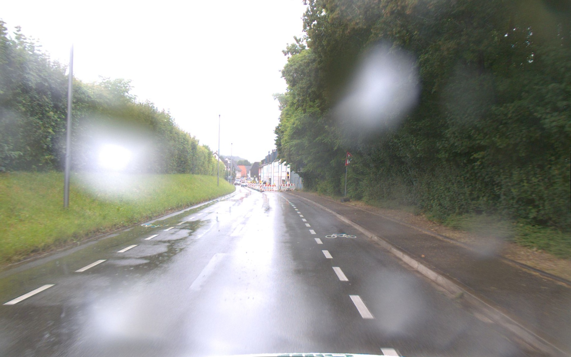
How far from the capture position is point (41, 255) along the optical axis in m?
9.03

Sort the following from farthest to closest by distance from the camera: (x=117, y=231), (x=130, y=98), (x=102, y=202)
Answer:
(x=130, y=98) > (x=102, y=202) > (x=117, y=231)

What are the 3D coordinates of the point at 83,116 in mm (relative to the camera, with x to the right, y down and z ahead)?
(-8207, -2247, 19076)

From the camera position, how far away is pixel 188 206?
82.4ft

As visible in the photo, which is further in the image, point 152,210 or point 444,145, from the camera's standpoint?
point 152,210

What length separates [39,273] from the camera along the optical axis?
9359mm

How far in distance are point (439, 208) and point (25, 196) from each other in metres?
10.9

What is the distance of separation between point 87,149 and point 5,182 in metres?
8.09

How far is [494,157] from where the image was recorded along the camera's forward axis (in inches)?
413

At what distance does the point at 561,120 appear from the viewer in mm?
7318

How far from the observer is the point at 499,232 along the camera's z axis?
10.2 m

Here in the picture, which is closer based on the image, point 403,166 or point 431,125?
point 431,125

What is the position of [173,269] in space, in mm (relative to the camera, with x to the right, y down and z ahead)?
(-1939, 1477, 7968)

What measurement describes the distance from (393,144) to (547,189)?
9144mm

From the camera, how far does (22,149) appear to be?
1502 centimetres

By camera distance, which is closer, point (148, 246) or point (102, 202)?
point (148, 246)

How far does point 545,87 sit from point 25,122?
14.2 meters

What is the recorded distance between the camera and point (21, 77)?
47.3 feet

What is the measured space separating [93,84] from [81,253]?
11688mm

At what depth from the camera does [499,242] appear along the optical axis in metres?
9.73

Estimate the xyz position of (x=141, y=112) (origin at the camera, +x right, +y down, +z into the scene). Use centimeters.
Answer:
(-875, -351, 2825)

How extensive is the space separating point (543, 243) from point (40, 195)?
12.2m

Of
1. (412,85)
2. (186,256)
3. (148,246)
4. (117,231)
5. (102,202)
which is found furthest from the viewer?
(102,202)
